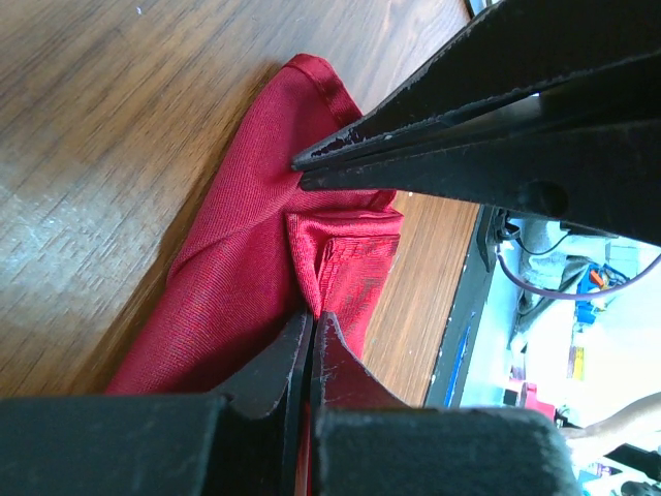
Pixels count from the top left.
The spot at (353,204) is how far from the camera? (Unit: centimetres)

approx. 16.0cm

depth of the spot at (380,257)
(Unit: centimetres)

approx. 17.2cm

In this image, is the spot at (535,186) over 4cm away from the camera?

yes

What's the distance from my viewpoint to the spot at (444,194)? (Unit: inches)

approx. 3.7in

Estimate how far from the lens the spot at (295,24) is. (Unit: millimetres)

approx. 135mm

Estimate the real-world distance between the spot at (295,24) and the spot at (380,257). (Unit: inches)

approx. 3.7in

